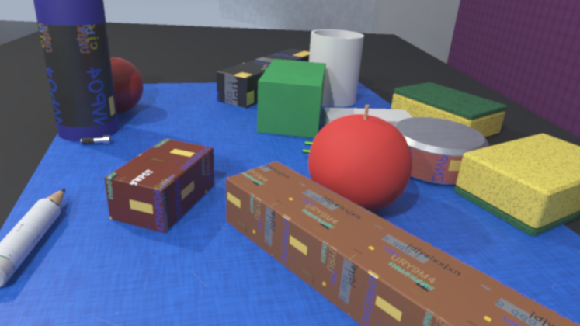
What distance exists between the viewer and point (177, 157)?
1.022 ft

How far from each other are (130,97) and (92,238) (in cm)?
22.5

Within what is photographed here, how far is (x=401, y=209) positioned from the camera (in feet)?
1.084

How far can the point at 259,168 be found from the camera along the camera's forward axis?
301 millimetres

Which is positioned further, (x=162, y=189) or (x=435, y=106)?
(x=435, y=106)

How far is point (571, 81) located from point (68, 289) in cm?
80.7

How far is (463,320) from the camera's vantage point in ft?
0.605

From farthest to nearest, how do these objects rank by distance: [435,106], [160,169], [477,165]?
[435,106]
[477,165]
[160,169]

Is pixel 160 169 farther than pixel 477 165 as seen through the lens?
No

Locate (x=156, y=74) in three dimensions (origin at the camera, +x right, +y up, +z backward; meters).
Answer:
(-0.202, 0.133, -0.641)

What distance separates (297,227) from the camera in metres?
0.241

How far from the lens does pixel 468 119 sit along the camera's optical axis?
1.464ft

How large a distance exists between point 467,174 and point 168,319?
24.9 centimetres

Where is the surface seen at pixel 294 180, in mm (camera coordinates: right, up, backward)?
(3, -12, -288)

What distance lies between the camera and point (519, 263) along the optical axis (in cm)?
27.9

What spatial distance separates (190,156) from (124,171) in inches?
1.89

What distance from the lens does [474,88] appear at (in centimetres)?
67.1

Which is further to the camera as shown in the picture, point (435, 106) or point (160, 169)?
point (435, 106)

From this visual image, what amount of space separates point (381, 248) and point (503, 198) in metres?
0.146

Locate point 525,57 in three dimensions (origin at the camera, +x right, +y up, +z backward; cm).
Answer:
(46.9, 21.2, -85.2)

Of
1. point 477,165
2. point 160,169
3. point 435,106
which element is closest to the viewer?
point 160,169

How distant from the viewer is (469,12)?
42.03 inches

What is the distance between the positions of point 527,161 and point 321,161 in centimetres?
16.7
